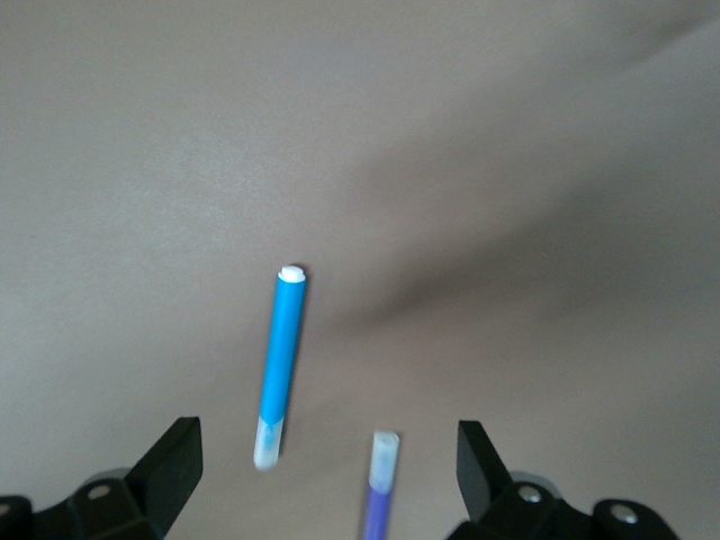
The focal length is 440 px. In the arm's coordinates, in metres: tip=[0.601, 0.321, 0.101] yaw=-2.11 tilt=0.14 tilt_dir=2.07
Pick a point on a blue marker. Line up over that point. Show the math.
Blue marker: pixel (282, 360)
Spot straight below the gripper: (354, 333)
Offset right in the image ≈ -0.042 m
Offset up in the image ≈ -0.014 m
Image right, in the arm's axes = (cos(yaw), sin(yaw)) = (cos(-2.11), sin(-2.11)) = (-0.513, -0.858)
Image up, in the arm's axes = (-sin(yaw), cos(yaw)) = (0.858, -0.513)
Move = offset right × image right + offset up × image up = -0.042 × (-0.513, -0.858) + (-0.014) × (0.858, -0.513) = (0.010, 0.043) m
Target = tip + move = (0.601, 0.321) + (0.010, 0.043) = (0.611, 0.364) m
Distance to move = √(0.010² + 0.043²) = 0.044 m
Already lined up (within 0.02 m)? 0.044 ≥ 0.02, so no
